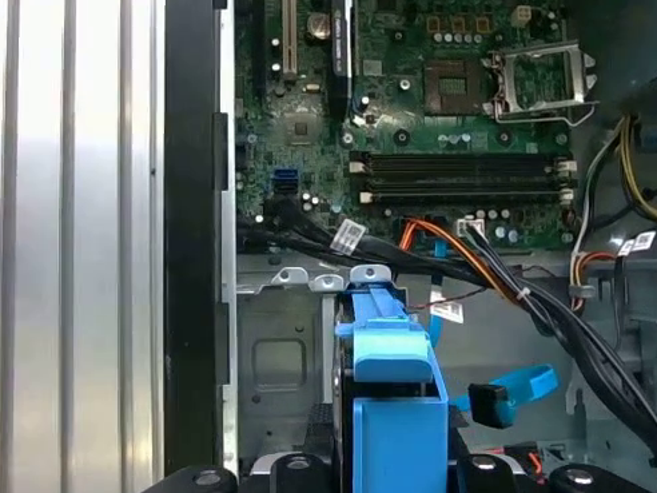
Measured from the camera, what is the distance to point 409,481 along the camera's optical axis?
0.116 m

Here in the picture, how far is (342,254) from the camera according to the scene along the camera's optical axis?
30.4 centimetres

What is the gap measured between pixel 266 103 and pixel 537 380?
0.835 ft

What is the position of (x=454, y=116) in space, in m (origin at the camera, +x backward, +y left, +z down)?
(-0.375, -0.091, -0.093)

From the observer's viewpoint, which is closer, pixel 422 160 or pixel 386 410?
pixel 386 410

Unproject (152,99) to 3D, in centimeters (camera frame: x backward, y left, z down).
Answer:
(-38.5, 12.8, -10.7)

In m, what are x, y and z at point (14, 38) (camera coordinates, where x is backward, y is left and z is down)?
(-0.383, 0.228, -0.151)

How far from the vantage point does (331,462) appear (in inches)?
4.88

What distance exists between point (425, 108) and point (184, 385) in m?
0.257

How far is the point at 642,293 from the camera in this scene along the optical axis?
30.2cm

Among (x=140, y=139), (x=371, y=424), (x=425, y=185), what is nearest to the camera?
(x=371, y=424)

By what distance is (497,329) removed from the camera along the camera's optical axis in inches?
15.23

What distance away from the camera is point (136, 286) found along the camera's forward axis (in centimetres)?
37.8

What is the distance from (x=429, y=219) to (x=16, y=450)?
0.320 metres

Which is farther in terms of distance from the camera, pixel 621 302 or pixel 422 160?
pixel 422 160

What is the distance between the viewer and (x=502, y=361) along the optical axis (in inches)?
15.22

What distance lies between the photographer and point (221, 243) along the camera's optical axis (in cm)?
21.3

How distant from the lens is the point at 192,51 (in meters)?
0.209

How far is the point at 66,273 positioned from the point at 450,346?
0.278 meters

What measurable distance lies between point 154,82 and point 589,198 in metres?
0.327

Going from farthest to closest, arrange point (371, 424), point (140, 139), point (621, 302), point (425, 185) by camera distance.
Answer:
point (140, 139) → point (425, 185) → point (621, 302) → point (371, 424)

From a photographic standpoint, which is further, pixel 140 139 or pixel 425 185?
pixel 140 139

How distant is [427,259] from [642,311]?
13.0 centimetres
